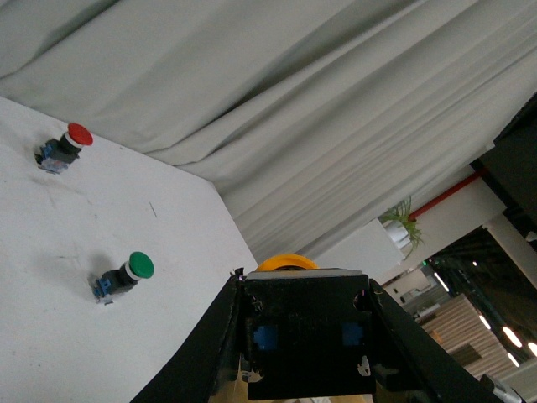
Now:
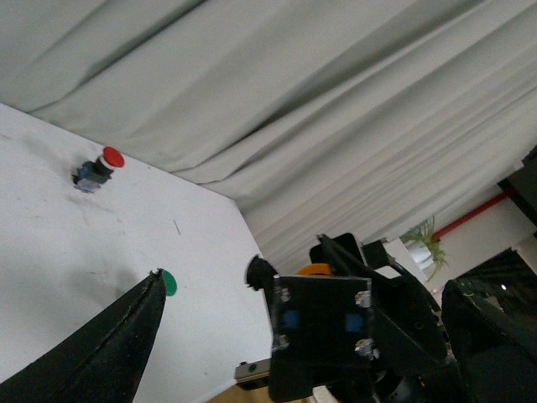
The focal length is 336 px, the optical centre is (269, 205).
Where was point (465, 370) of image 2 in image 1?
on the gripper
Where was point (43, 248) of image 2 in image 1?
[4, 231]
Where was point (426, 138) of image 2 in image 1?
[404, 117]
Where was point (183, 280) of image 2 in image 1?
[160, 262]
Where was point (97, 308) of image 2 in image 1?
[68, 293]
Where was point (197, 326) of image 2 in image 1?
[177, 309]
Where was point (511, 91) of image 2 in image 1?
[486, 69]
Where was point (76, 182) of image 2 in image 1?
[40, 162]
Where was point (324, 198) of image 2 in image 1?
[303, 179]
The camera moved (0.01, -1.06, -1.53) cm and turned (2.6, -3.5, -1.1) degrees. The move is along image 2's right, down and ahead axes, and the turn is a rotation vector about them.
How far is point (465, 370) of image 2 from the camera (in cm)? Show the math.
In image 1: it moves with the camera, so can't triangulate
Estimated depth: about 8.8 cm
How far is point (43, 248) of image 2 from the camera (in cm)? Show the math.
In image 1: (4, 231)
Lens distortion: small
Without the rotation = (4, 231) rotated by (-2.6, 3.5, 1.1) degrees = (34, 240)
Disparity in x = 34 - 43 = -9 px, too small to triangulate
Estimated depth: about 39.9 cm
